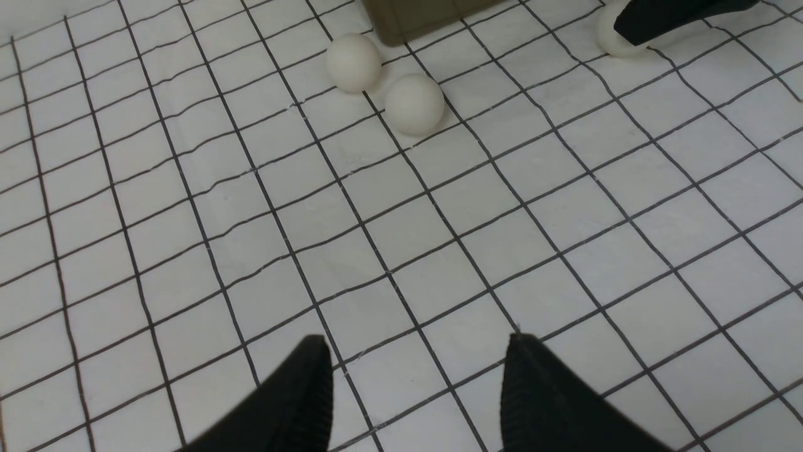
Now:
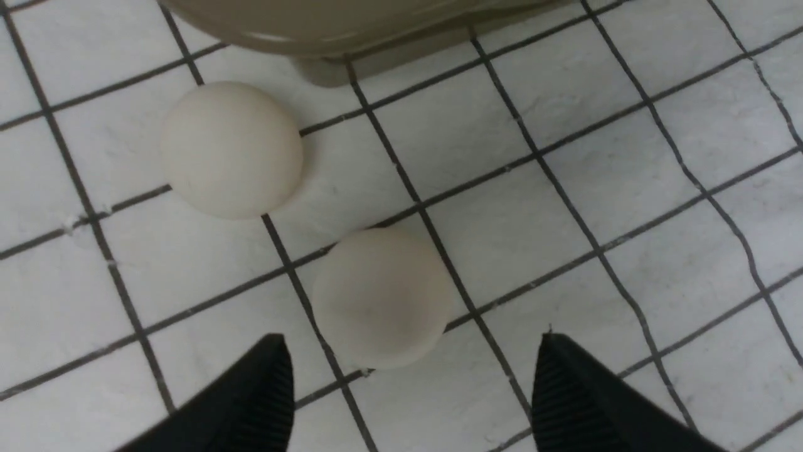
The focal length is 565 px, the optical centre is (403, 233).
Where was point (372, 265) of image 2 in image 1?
[408, 85]
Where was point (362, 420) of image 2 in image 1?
[412, 165]
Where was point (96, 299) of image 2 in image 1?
[299, 130]
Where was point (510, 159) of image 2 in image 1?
[481, 63]
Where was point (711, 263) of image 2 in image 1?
[587, 93]
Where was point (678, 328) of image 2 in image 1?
[569, 120]
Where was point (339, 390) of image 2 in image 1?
[401, 155]
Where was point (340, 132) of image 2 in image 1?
[400, 63]
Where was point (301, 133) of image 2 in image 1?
[382, 64]
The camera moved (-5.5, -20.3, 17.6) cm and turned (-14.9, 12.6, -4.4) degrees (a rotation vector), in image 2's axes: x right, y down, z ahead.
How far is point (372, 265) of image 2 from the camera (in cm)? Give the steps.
In image 1: (408, 85)
Lens distortion: small
Corrected for the turn = (408, 85) rotated by (14.9, -12.6, 4.4) degrees = (294, -98)
Shift in y = -98 - 265 = -363 px
Pixels from centre = -98 - 233 = -331 px
Depth = (focal length * move down - pixels from centre * move ahead) / shift = (565 * (-20.3) - (-331) * 17.6) / (-363) = (-11469.5 - (-5825.6)) / (-363) = -5643.9 / (-363) = 15.5 cm
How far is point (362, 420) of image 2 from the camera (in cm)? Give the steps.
In image 1: (412, 165)
Lens distortion: small
Corrected for the turn = (412, 165) rotated by (14.9, -12.6, 4.4) degrees = (294, 0)
Shift in y = 0 - 420 = -420 px
Pixels from centre = 0 - 233 = -233 px
Depth = (focal length * move down - pixels from centre * move ahead) / shift = (565 * (-20.3) - (-233) * 17.6) / (-420) = (-11469.5 - (-4100.8)) / (-420) = -7368.7 / (-420) = 17.5 cm
